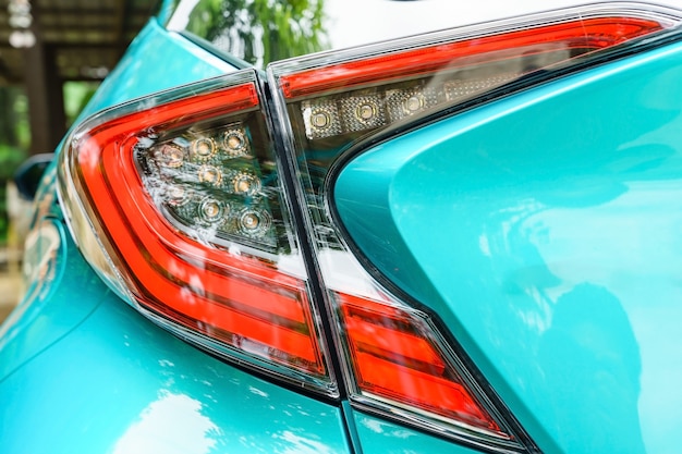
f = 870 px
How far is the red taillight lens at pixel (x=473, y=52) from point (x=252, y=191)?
~18.1 cm
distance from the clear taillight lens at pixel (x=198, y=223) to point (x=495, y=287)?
Close to 21.3 cm.
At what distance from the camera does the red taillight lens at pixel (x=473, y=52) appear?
About 59.4 cm from the camera.
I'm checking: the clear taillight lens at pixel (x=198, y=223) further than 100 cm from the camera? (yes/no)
no
